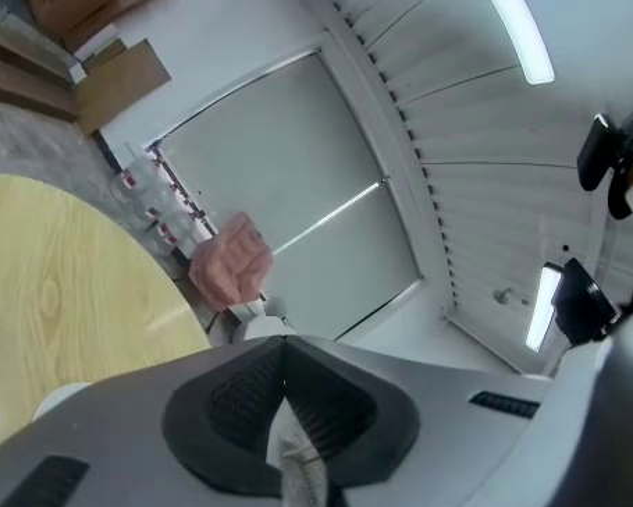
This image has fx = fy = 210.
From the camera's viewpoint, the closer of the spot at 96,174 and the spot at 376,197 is the spot at 96,174.
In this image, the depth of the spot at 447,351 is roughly 9.6 ft.
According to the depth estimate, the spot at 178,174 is 5.4 ft from the camera.
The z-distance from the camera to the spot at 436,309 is 10.7 ft.
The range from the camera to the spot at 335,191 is 7.5 ft.
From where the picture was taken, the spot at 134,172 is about 4.0 ft away.
